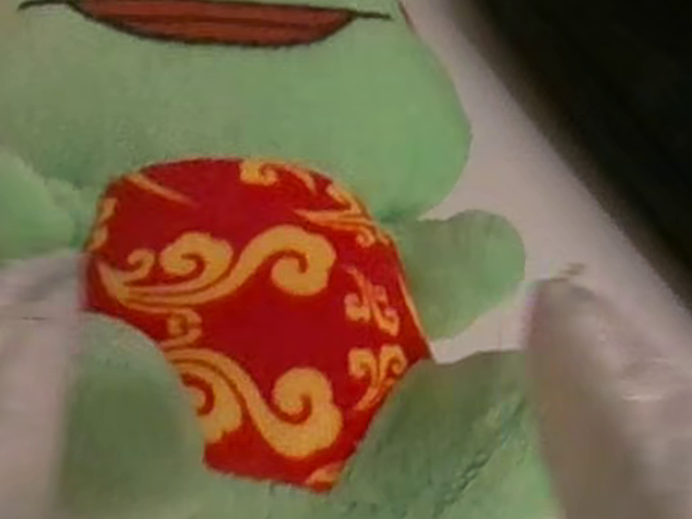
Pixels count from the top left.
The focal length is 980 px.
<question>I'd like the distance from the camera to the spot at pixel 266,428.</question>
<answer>17.3cm.</answer>
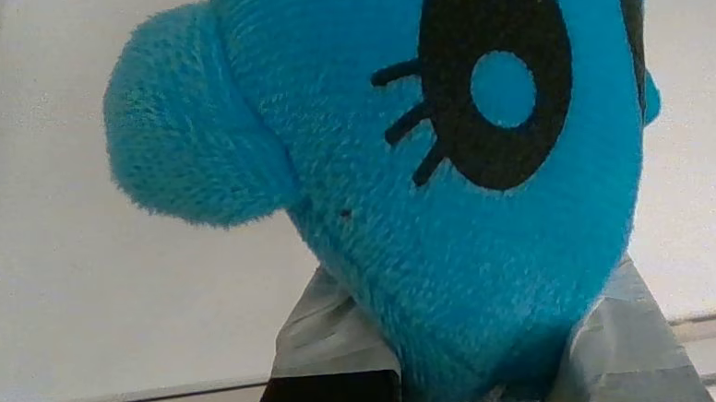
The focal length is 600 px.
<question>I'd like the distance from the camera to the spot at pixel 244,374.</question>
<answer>25.9cm.</answer>
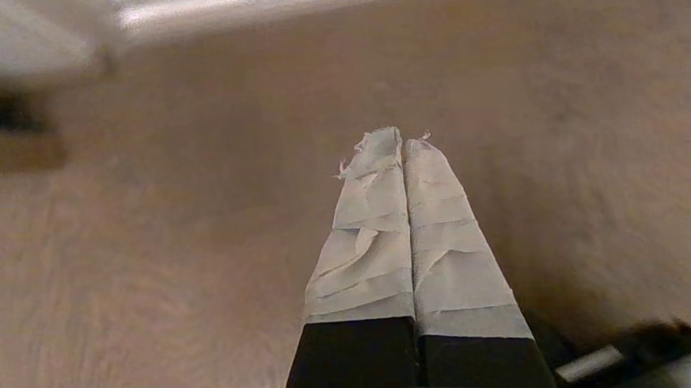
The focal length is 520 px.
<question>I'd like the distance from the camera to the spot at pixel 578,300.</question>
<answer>73.1cm.</answer>
